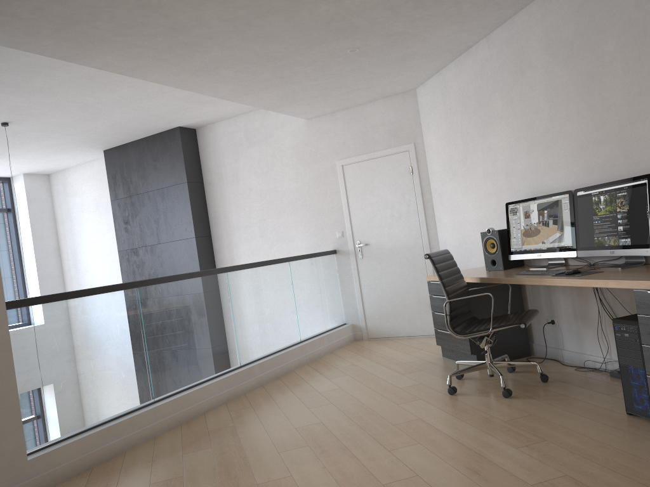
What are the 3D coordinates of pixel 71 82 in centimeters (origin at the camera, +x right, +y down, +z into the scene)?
(-235, -149, 521)

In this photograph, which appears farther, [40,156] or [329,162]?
[40,156]

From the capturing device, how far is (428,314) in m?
6.20

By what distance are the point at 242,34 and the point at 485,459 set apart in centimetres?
310

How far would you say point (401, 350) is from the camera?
18.7 feet

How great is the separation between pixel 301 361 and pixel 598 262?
294 cm

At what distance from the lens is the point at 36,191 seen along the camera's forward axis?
29.7 feet

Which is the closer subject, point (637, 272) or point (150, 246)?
point (637, 272)

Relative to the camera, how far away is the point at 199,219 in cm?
749

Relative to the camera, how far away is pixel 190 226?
24.3 ft

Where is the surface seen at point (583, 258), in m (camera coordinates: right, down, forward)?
(1.83, 0.11, 3.99)

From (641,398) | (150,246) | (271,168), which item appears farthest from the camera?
(150,246)

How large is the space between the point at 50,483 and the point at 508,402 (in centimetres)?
278

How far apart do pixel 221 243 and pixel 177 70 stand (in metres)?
3.43

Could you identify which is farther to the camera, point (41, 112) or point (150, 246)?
point (150, 246)

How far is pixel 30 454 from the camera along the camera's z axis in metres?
3.25

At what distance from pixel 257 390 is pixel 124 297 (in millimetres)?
1499

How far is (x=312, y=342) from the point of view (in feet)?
19.3

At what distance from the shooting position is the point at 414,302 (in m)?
6.27

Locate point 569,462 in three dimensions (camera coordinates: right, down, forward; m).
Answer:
(1.12, 1.00, 2.58)

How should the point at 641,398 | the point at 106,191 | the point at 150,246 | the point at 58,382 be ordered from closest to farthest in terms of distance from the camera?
the point at 641,398, the point at 58,382, the point at 150,246, the point at 106,191

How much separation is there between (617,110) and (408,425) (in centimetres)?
234

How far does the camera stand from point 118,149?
26.2 feet
